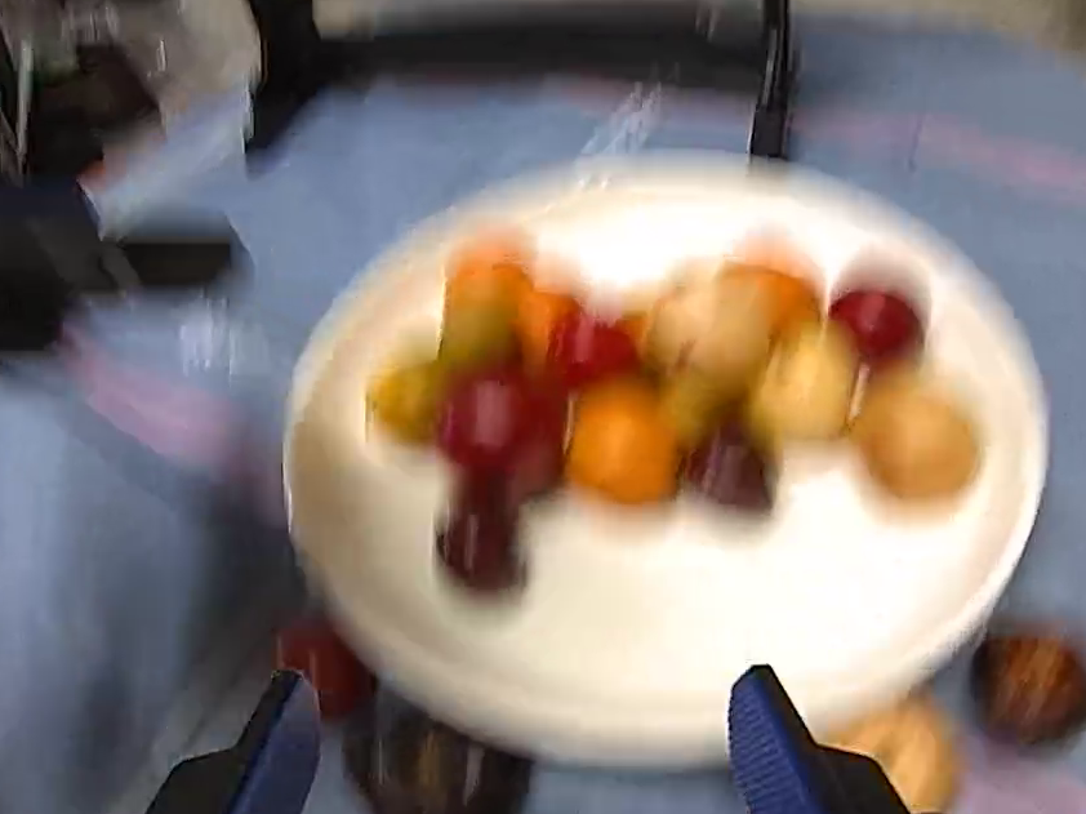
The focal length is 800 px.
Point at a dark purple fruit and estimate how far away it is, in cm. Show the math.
Location: (477, 537)
Opposite edges: (470, 480), (484, 592)
Apparent span = sqrt((484 - 470)^2 + (592 - 480)^2) = 113 px
Real span: about 3.5 cm
Distance from the camera = focal length * real span / apparent span = 800 * 3.5 / 113 = 24.8 cm
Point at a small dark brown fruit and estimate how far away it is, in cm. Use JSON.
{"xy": [1029, 676], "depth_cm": 18.4}
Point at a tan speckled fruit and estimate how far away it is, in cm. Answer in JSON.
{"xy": [915, 437], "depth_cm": 22.0}
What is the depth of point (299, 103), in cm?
51.3
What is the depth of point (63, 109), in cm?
138.5
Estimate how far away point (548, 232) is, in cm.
33.4
